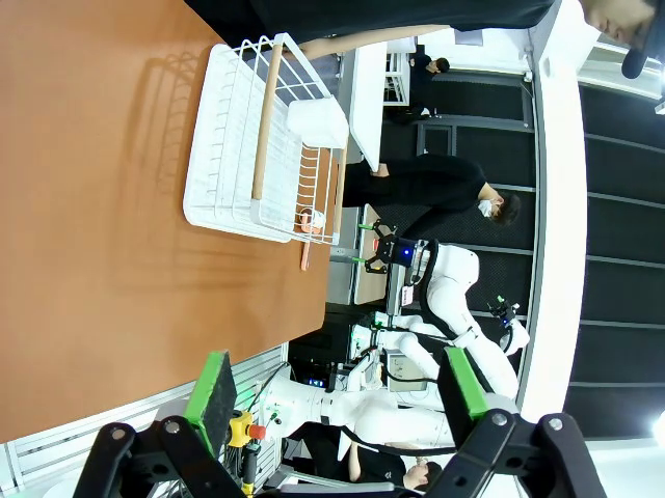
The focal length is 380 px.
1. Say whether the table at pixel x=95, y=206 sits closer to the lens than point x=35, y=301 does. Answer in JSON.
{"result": false}
